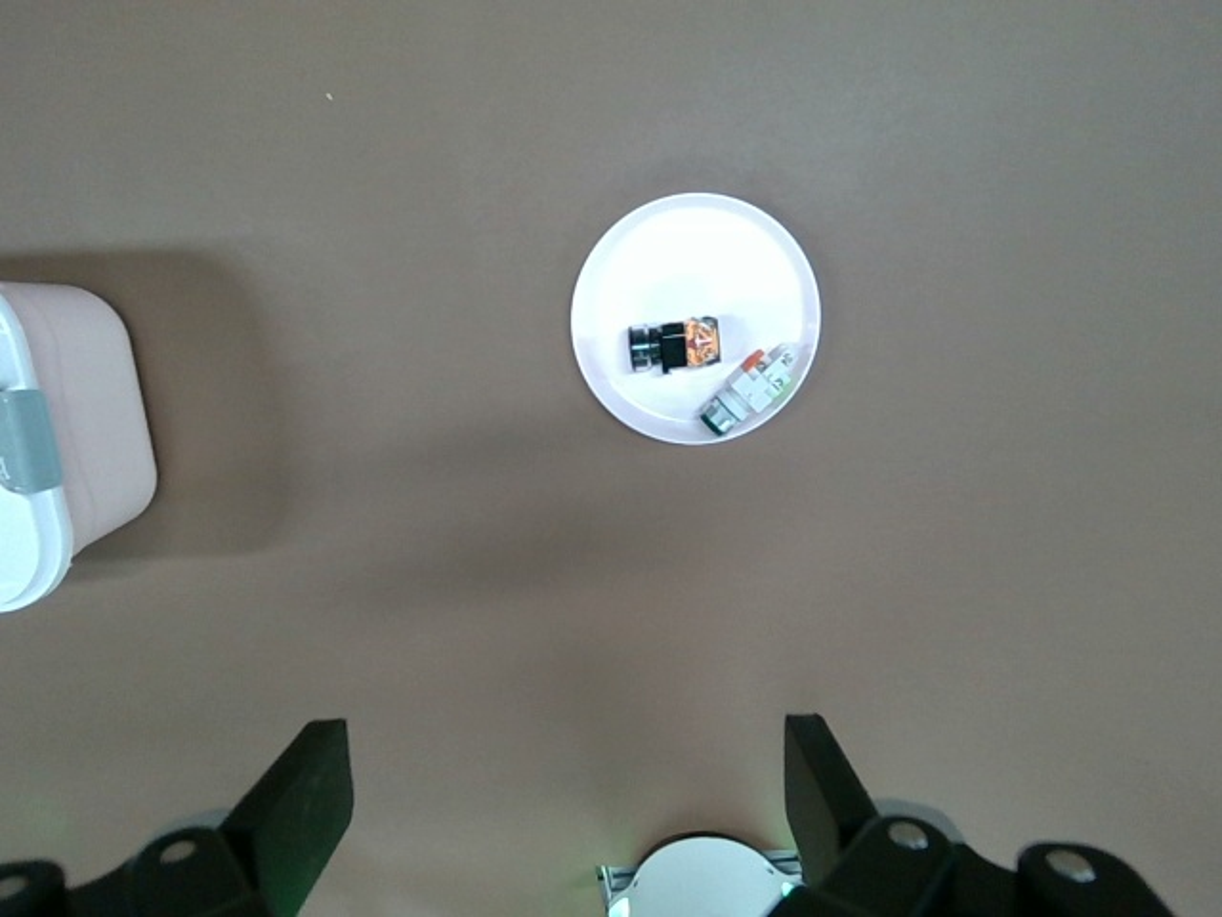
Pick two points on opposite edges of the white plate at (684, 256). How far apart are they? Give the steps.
Physical size ≈ 18.5 cm
Opposite edges: (695, 193), (695, 444)
Apparent size = 444 − 193 = 251 px
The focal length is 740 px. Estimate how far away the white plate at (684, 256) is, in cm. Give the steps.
Depth = focal length × physical size ÷ apparent size = 740 × 18.5 ÷ 251 = 54.5 cm
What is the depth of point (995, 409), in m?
0.564
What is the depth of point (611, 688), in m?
0.644
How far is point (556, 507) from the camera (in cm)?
60.8
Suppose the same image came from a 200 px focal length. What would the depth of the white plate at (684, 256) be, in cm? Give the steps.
Depth = focal length × physical size ÷ apparent size = 200 × 18.5 ÷ 251 = 14.7 cm
